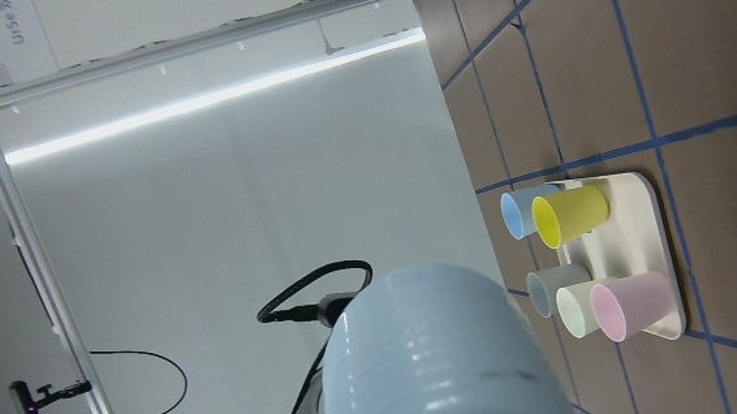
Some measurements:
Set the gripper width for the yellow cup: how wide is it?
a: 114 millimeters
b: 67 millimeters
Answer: b
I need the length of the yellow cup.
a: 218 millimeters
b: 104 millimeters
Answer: b
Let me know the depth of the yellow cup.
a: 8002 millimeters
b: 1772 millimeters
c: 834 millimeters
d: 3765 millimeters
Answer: c
